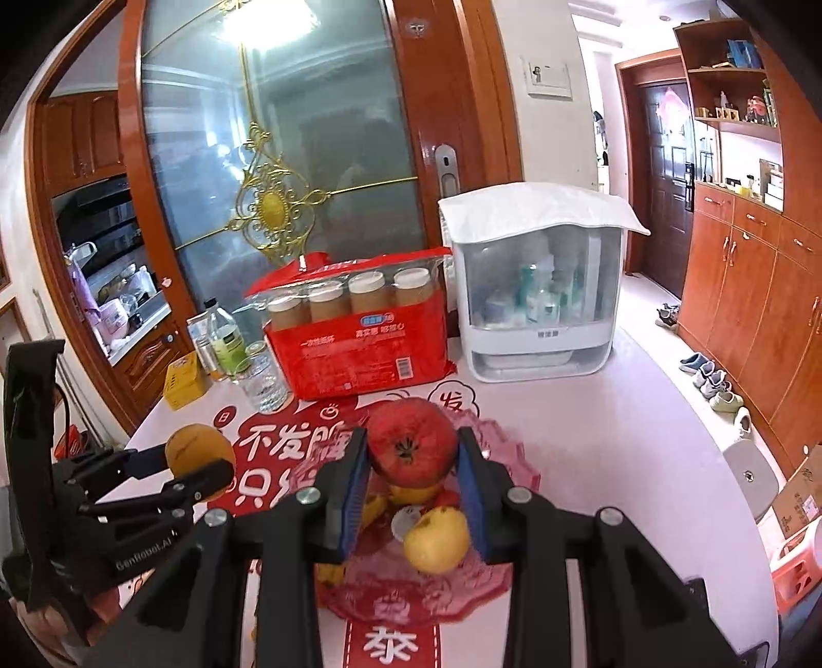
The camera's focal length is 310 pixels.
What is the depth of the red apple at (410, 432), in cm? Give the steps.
True size ≈ 3.2 cm
Endpoints: (404, 398), (421, 487)
Size in the image = √((421 - 404)² + (487 - 398)²) = 91 px
Distance from the camera = focal length × true size / size in the image = 310 × 3.2 / 91 = 10.9 cm
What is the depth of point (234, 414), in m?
0.546
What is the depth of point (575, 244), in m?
0.375
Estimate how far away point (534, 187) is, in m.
0.371
